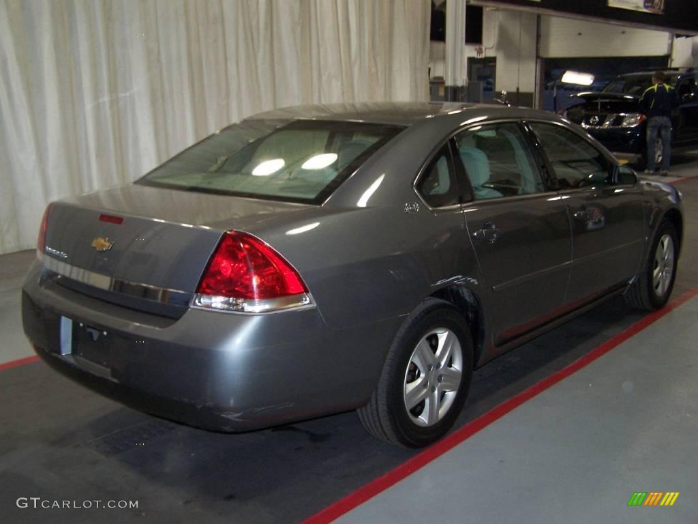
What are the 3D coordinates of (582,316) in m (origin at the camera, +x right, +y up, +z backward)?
(1.68, -0.39, -5.17)

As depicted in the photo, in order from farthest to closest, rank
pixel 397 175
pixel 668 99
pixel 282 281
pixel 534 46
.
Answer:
pixel 534 46
pixel 668 99
pixel 397 175
pixel 282 281

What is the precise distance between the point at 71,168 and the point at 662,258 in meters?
5.42

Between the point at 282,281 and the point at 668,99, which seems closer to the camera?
the point at 282,281

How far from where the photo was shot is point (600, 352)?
4.44 meters

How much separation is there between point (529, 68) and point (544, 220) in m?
19.4

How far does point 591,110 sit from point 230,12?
757 cm

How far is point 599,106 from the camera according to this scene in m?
13.0

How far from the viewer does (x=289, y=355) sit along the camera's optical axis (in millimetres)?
2598

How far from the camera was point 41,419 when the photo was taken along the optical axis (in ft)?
11.7

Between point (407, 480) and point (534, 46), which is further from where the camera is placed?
point (534, 46)

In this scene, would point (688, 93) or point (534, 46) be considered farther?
point (534, 46)

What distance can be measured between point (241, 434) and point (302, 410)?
819mm

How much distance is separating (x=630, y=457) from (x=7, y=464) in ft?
8.95

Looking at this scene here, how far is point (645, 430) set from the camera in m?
3.43

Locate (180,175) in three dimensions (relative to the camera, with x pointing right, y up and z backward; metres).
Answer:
(-0.84, 0.43, -3.59)

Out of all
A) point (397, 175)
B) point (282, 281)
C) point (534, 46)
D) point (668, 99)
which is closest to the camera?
point (282, 281)

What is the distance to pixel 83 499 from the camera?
9.34 feet

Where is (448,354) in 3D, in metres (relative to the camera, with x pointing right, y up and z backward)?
(0.46, -0.42, -3.29)

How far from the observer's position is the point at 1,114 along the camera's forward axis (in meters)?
6.51

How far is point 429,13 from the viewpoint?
11.0 m

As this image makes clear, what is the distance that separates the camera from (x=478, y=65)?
23047mm

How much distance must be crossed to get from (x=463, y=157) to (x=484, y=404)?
1.28 m
